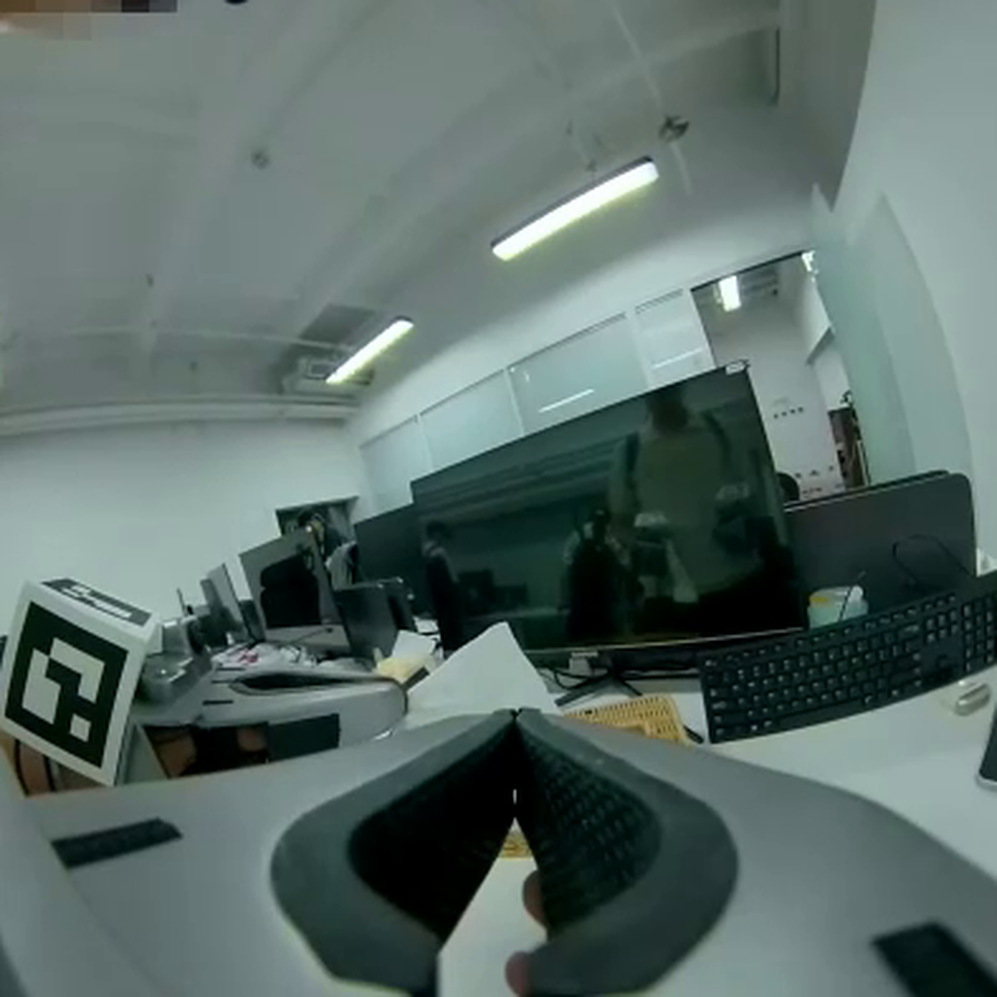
(1) Verify: width of the monitor @ (628, 522) > 70 cm?
A: No
B: Yes
Solution: A
